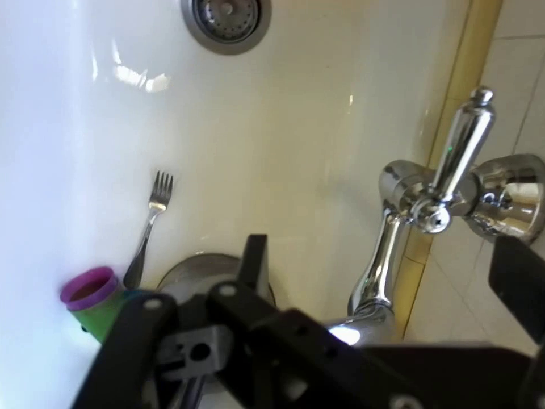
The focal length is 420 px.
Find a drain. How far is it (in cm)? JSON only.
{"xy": [227, 23], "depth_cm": 56.2}
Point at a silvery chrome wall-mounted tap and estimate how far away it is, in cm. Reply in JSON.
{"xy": [497, 195], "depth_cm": 29.2}
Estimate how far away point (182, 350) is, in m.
0.111
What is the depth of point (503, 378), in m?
0.086
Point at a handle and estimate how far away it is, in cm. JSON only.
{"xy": [474, 117], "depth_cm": 21.5}
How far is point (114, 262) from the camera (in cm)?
68.0
